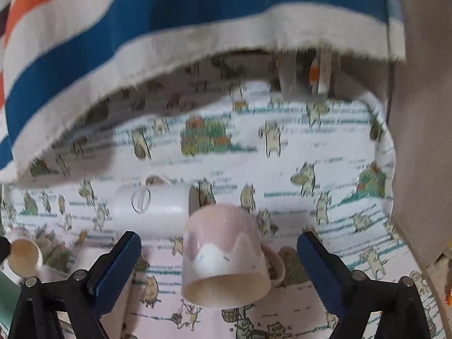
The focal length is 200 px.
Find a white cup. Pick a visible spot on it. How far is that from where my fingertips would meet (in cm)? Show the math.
Where the fingertips would meet: pixel (221, 231), depth ≈ 12.9 cm
White cup: pixel (153, 210), depth ≈ 24.0 cm
Ahead = object depth - fingertip depth = 24.0 - 12.9 = 11.1 cm
Right of the fingertips ≈ -8.4 cm
Down from the fingertips ≈ 0.6 cm
Distance = √(ahead² + right² + down²) = √(11.1² + (-8.4)² + 0.6²) = 13.9 cm
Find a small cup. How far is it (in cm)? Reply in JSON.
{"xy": [227, 261], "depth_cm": 14.8}
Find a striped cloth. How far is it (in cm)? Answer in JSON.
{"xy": [109, 21], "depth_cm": 15.0}
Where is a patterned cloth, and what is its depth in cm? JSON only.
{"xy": [303, 164], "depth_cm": 27.8}
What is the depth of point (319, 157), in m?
0.273
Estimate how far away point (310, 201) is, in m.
0.289
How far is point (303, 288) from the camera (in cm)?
19.0
